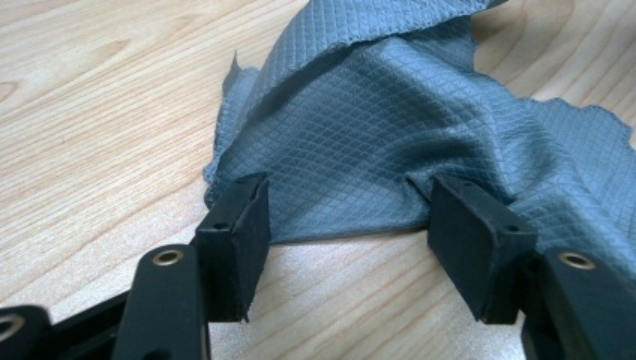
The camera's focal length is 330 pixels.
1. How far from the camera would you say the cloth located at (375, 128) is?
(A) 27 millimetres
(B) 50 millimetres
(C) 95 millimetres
(C)
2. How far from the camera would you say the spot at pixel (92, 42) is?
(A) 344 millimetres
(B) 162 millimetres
(B)
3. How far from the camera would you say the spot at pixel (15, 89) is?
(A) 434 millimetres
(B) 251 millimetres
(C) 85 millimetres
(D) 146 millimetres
(D)
